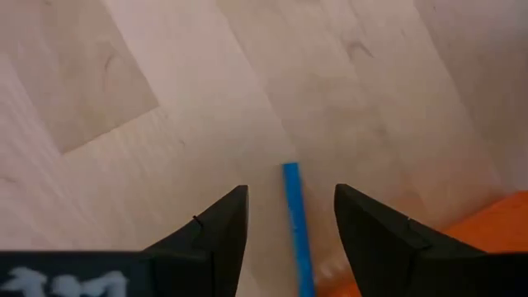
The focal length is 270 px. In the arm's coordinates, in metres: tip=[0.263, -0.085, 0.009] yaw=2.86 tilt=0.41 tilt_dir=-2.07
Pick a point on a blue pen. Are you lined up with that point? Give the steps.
Blue pen: at (294, 231)
Spot straight below the gripper: (282, 188)
Gap right in the picture ≈ 0.006 m
Gap up in the picture ≈ -0.021 m
Picture right, in the arm's axes = (cos(yaw), sin(yaw)) = (cos(2.86), sin(2.86)) = (-0.961, 0.278)
Picture up, in the arm's axes = (-sin(yaw), cos(yaw)) = (-0.278, -0.961)
Move = gap right * picture right + gap up * picture up = 0.006 * (-0.961, 0.278) + (-0.021) * (-0.278, -0.961) = (0.000, 0.022) m
Goal = tip + move = (0.263, -0.085) + (0.000, 0.022) = (0.263, -0.063) m
Distance to move = sqrt(0.000^2 + 0.022^2) = 0.022 m
Lined up (within 0.02 m)? 0.022 >= 0.02, so no
